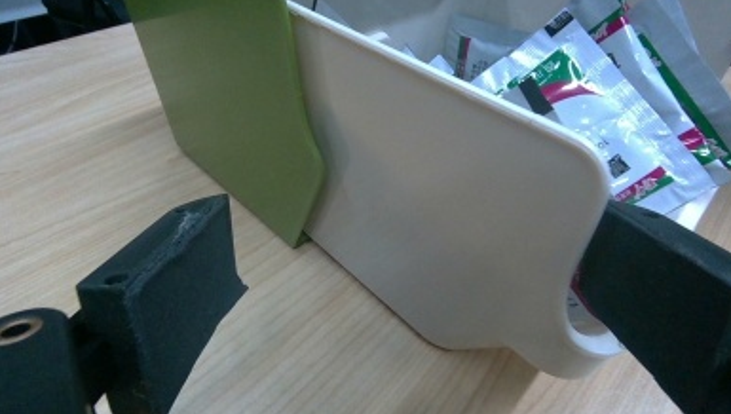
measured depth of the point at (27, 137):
27.0 centimeters.
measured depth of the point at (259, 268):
19.4 centimeters.
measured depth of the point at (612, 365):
16.0 centimeters.
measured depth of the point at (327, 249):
18.9 centimeters.
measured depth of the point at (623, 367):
15.9 centimeters.
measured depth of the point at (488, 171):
9.0 centimeters.
